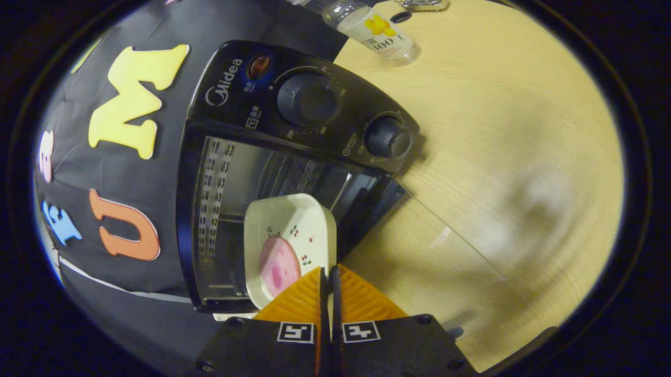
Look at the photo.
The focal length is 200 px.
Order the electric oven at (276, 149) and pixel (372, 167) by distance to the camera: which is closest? The closer one is the electric oven at (276, 149).
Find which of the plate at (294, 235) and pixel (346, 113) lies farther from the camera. Looks like the plate at (294, 235).
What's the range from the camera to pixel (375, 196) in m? That's 0.195 m.
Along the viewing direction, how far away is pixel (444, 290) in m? I'd say 0.144 m.
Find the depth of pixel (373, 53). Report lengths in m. It's about 0.270 m away.
